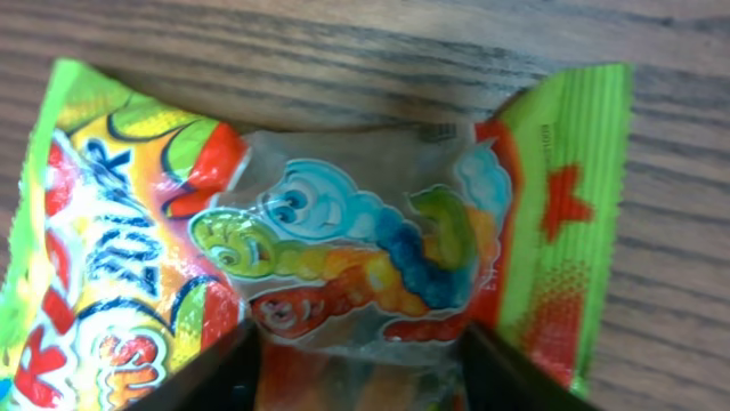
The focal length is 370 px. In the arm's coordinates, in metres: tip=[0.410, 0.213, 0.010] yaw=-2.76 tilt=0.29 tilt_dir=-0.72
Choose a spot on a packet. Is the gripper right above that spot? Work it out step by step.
Packet: pixel (120, 301)
Going straight down, the gripper lands at: (360, 340)
Offset right in the image ~ -0.063 m
Offset up in the image ~ 0.008 m
Image right, in the arm's axes = (cos(yaw), sin(yaw)) = (cos(-2.76), sin(-2.76)) = (-0.928, -0.372)
Image up, in the arm's axes = (-sin(yaw), cos(yaw)) = (0.372, -0.928)
Move = offset right * image right + offset up * image up = -0.063 * (-0.928, -0.372) + 0.008 * (0.372, -0.928) = (0.061, 0.016) m
New position = tip + move = (0.410, 0.213) + (0.061, 0.016) = (0.471, 0.229) m
Distance to move = sqrt(0.061**2 + 0.016**2) = 0.063 m
Lined up (within 0.02 m)? 0.063 >= 0.02, so no
